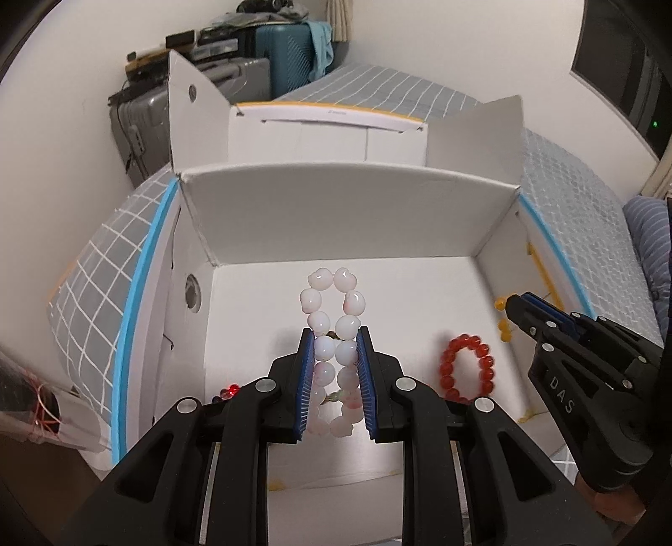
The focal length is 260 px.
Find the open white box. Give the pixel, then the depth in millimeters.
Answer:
(336, 219), 230 millimeters

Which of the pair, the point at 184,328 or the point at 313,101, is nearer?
the point at 184,328

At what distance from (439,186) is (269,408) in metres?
0.219

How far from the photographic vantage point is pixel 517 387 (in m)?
0.211

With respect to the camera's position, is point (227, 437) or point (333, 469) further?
point (333, 469)

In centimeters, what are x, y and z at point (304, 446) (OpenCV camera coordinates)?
(-2.4, 13.7, 17.4)

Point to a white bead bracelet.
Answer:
(334, 309)

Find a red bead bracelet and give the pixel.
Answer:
(466,368)

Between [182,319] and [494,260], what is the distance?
1.086ft

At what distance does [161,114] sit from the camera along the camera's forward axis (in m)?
0.371

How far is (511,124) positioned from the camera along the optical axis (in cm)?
21.0

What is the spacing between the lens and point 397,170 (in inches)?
7.61

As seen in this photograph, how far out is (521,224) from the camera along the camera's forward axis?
8.65 inches

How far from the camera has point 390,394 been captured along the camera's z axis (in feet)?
0.242

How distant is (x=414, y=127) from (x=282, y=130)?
229 mm

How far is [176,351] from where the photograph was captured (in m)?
0.153

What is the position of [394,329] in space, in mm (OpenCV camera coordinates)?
(58, 52, 241)

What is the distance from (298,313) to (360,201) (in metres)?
0.116

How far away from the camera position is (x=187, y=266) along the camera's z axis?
189 millimetres

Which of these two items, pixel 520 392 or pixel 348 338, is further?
pixel 520 392
